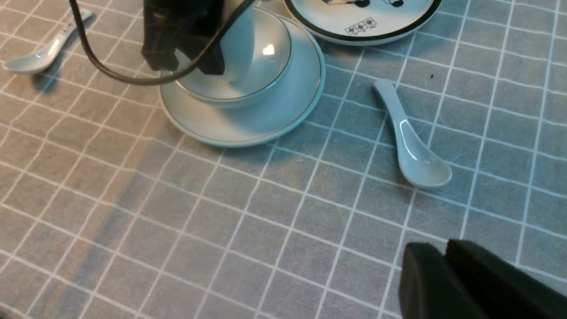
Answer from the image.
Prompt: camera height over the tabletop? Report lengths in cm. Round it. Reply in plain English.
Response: The lens's height over the tabletop is 36 cm.

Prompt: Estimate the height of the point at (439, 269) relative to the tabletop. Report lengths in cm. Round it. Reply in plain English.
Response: Relative to the tabletop, the height of the point at (439, 269) is 26 cm.

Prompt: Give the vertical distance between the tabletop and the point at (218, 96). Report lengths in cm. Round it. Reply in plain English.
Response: Relative to the tabletop, the height of the point at (218, 96) is 5 cm.

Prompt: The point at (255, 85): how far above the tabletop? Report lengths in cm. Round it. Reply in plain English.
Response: Relative to the tabletop, the height of the point at (255, 85) is 5 cm.

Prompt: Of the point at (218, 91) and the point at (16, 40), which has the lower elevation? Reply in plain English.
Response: Of the point at (218, 91) and the point at (16, 40), the point at (16, 40) is lower.

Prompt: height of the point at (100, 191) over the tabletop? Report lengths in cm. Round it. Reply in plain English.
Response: Relative to the tabletop, the height of the point at (100, 191) is 0 cm.

